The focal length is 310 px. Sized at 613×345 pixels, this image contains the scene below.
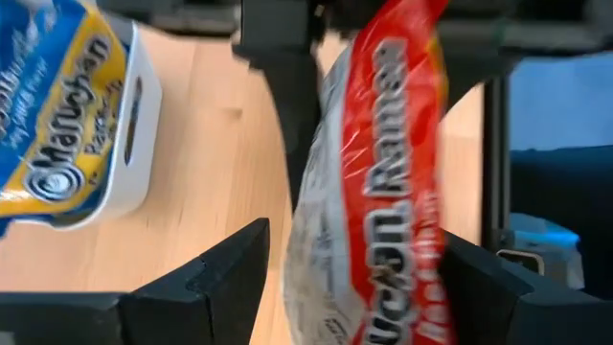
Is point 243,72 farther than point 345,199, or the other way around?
point 243,72

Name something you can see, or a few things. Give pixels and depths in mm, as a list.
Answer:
- packet (392,172): 76 mm

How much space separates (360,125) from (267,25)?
0.166 feet

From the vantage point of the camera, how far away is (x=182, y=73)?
266 millimetres

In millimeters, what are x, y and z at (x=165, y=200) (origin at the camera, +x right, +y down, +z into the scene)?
(-116, 20, 250)

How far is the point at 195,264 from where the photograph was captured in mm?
70

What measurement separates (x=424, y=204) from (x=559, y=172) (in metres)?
0.759

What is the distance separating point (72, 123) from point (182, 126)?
0.102 m

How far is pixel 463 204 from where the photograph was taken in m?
0.298

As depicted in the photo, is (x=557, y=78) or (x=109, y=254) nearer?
(x=109, y=254)

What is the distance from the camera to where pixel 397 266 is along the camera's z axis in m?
0.074

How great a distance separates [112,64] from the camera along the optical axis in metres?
0.169

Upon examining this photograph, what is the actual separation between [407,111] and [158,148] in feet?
0.758

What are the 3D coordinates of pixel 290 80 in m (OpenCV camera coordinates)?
(-0.007, -0.035, 0.113)

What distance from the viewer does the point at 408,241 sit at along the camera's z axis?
7.3 centimetres

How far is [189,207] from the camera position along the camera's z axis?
0.827 ft

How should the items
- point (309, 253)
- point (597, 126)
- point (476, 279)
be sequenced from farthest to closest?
point (597, 126) → point (309, 253) → point (476, 279)

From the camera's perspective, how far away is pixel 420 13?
0.079m
